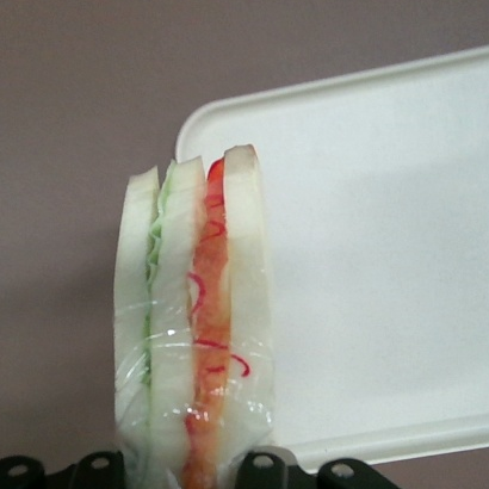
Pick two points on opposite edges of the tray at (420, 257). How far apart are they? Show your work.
True span: about 27.5 cm
Edge pixels: (389, 67), (467, 449)
Span in pixels = sqrt((467 - 389)^2 + (449 - 67)^2) = 390 px
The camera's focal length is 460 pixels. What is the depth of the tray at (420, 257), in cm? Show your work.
Depth = focal length * true span / span in pixels = 460 * 27.5 / 390 = 32.4 cm
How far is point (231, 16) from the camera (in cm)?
30.3
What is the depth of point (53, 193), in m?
0.326
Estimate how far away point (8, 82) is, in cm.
31.6
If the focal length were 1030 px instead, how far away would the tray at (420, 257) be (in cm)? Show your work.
Depth = focal length * true span / span in pixels = 1030 * 27.5 / 390 = 72.6 cm
